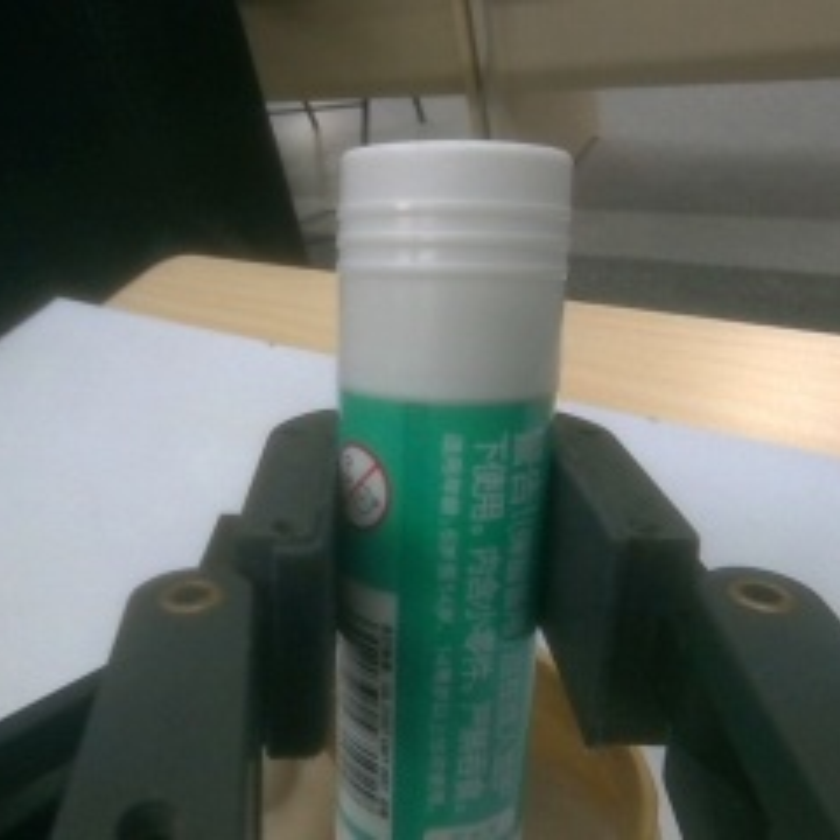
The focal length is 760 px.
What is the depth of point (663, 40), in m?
1.36
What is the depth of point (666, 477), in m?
0.27
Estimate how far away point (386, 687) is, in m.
0.08
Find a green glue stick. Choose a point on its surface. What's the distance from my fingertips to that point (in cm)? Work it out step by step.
Where the fingertips would meet: at (426, 464), depth ≈ 11.2 cm
Green glue stick: at (453, 239), depth ≈ 7.4 cm
Ahead = object depth − fingertip depth = 7.4 − 11.2 = -3.8 cm
Right of the fingertips ≈ 0.0 cm
Down from the fingertips ≈ -2.4 cm
Straight-line distance = √(ahead² + right² + down²) = √((-3.8)² + 0.0² + (-2.4)²) = 4.5 cm
